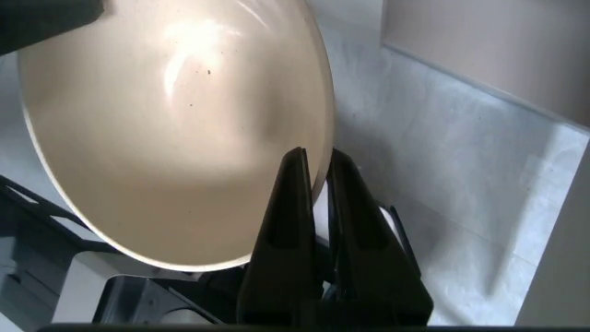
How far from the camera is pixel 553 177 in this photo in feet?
1.998

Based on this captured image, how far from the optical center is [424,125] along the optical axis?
674 mm

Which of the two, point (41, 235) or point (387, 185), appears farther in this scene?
point (387, 185)

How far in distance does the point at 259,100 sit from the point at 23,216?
0.456 m

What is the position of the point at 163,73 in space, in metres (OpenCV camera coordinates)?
(-0.079, -0.056, 0.186)

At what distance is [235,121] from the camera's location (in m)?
0.186

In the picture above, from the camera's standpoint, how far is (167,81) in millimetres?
187

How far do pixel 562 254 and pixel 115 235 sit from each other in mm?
594

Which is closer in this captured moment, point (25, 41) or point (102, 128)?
point (25, 41)

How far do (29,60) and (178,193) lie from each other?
97mm

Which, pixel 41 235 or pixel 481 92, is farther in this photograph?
pixel 481 92

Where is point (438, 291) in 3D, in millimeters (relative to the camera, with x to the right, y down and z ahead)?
(324, 284, 668)

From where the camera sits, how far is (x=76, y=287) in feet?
1.289

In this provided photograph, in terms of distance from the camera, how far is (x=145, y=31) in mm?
172

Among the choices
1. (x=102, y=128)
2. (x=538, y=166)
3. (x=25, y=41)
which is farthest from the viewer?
(x=538, y=166)

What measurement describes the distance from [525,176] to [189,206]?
0.702 metres

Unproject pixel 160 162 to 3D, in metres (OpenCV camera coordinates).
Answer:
(-0.082, -0.001, 0.188)

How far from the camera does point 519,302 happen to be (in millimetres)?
622

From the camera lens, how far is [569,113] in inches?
18.52

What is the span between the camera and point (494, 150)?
63.8 centimetres

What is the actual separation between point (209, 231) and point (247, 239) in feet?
0.083

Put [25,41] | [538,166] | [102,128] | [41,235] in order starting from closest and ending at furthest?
[25,41], [102,128], [41,235], [538,166]

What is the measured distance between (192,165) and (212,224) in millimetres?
44
